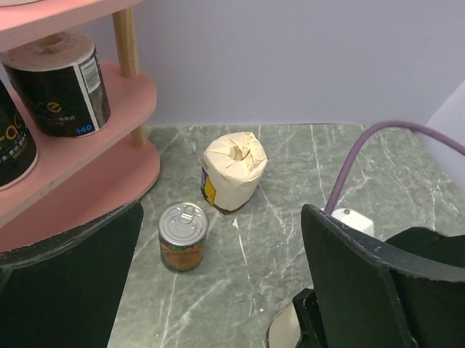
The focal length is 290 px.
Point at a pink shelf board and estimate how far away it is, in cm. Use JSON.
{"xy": [63, 156], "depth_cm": 35.2}
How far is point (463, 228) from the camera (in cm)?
64.0
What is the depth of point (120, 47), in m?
0.441
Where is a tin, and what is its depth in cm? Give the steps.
Position in the image: (183, 224)
Edge pixels: (159, 237), (205, 237)
Span in pixels = 205 − 159 = 46 px
Actual span ≈ 6.5 cm
Depth = focal length × actual span / span in pixels = 290 × 6.5 / 46 = 41.0 cm
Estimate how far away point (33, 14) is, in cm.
23.5
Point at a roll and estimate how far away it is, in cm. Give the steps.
Position in the image: (54, 72)
Edge pixels: (23, 101), (101, 74)
Span in pixels = √((101 − 23)² + (101 − 74)²) = 83 px
Actual span ≈ 9.4 cm
Depth = focal length × actual span / span in pixels = 290 × 9.4 / 83 = 32.8 cm
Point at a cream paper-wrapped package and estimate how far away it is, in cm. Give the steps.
Position in the image: (235, 159)
Edge pixels: (211, 203), (251, 132)
Span in pixels = √((251 − 211)² + (203 − 132)²) = 81 px
Actual span ≈ 15.6 cm
Depth = focal length × actual span / span in pixels = 290 × 15.6 / 81 = 55.9 cm
